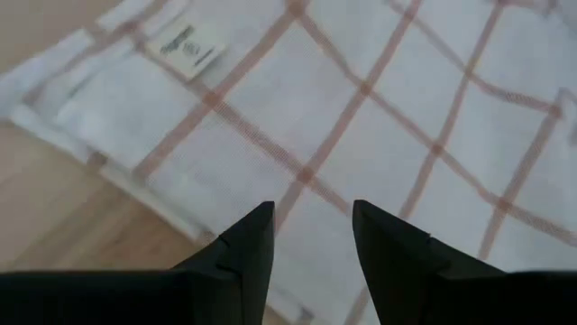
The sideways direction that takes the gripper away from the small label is right.
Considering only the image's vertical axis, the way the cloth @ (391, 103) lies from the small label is down.
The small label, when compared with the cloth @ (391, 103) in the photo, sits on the left.
